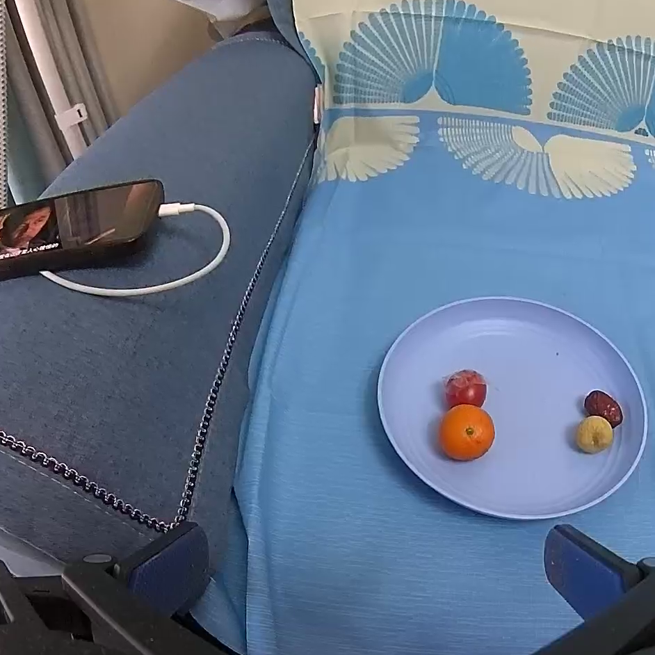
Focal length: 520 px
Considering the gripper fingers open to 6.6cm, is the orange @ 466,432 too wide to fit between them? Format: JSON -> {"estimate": false}
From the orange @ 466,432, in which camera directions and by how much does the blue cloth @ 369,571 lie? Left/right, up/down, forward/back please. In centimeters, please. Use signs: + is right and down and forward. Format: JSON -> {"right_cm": -6.4, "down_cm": 8.7, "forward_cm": -2.6}
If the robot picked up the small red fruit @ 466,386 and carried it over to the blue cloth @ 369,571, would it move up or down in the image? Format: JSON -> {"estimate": "down"}
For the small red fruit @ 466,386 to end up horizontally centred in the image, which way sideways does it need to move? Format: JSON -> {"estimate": "left"}
